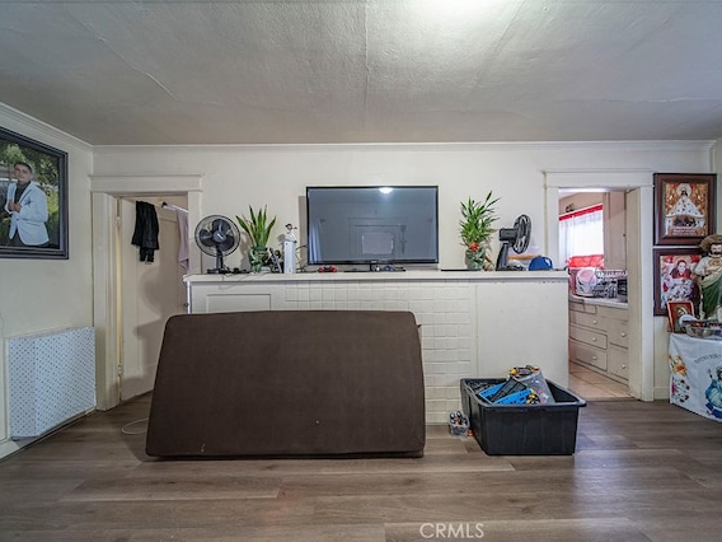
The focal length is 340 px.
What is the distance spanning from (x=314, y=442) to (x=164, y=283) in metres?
2.62

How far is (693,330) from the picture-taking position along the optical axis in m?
2.81

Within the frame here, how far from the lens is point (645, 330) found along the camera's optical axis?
10.1ft

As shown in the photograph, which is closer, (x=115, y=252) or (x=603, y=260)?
(x=115, y=252)

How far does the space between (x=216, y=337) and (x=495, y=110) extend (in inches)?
99.7

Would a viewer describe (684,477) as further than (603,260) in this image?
No

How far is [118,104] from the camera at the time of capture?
2.38m

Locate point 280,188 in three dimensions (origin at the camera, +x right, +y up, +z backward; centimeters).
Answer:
(-73, 75, -316)

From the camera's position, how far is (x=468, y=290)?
276cm

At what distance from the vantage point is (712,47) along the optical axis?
1.72 metres

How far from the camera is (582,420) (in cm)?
269

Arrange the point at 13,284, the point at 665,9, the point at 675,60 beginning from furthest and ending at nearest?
the point at 13,284
the point at 675,60
the point at 665,9

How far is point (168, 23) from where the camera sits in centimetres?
160

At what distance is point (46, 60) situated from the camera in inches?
73.9

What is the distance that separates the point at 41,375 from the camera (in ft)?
8.06

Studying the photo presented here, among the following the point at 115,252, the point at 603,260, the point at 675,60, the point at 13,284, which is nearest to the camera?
the point at 675,60

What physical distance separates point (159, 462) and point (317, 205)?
214 cm

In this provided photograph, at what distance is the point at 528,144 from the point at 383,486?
2984 mm

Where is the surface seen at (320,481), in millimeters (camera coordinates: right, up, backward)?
(-224, -1193, -1955)

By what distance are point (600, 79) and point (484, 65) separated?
76cm

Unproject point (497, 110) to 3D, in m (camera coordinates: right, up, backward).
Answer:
(0.99, 1.16, -2.45)

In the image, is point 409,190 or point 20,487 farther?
point 409,190

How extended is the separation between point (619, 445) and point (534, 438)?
64 centimetres
